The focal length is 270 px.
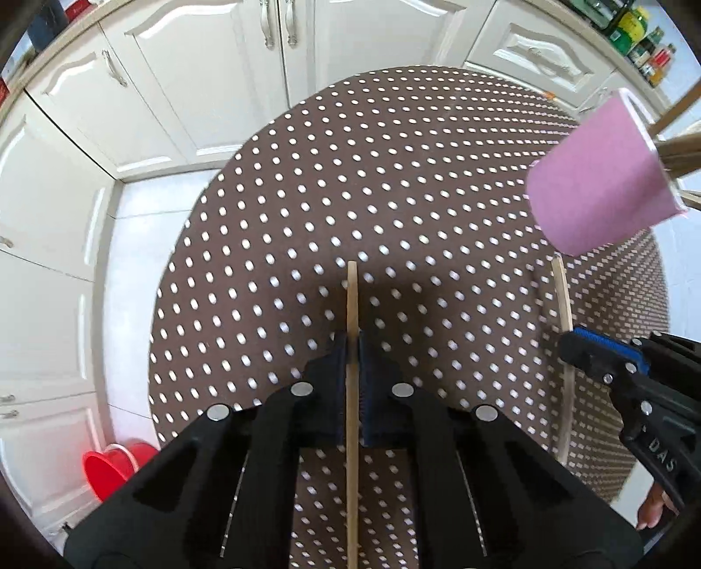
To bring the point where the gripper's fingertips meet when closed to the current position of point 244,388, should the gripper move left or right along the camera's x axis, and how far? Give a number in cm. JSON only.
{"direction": "left", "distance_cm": 5.4}

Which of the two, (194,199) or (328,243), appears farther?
(194,199)

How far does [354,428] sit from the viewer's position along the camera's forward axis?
11.5 centimetres

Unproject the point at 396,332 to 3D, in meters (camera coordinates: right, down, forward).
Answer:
(0.022, 0.031, 0.131)

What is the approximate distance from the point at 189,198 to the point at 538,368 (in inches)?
41.39

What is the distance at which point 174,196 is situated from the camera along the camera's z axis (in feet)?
2.719

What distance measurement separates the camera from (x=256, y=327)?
12.6 cm

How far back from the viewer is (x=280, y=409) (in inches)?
2.65

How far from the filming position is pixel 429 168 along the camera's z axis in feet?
0.500

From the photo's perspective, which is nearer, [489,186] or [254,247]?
[254,247]

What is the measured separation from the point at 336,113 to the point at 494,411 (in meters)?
0.180

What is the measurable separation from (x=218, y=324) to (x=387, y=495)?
0.436ft

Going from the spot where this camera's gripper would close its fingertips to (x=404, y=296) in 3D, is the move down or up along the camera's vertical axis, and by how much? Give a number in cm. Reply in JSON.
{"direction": "up", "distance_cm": 2.2}

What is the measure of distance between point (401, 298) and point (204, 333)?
4.07 inches

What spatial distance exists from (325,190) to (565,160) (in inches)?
5.88

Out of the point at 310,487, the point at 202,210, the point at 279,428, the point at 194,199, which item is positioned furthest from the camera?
the point at 194,199

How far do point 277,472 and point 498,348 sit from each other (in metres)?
0.133

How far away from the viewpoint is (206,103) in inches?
18.39

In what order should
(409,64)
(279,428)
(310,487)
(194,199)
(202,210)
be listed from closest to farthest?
(279,428) → (310,487) → (202,210) → (409,64) → (194,199)

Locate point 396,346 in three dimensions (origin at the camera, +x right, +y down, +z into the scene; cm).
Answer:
(2.2, 3.8, 13.0)

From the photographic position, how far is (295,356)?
0.409ft

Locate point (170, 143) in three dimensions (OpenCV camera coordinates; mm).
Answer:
(-513, -360, 575)

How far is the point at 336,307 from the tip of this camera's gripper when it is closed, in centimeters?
1.8

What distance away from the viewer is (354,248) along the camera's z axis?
13.8 cm

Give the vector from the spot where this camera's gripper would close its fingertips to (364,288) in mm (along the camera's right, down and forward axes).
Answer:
(6, -26, 4)

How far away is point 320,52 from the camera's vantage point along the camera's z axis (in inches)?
14.89

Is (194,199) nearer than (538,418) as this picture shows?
No
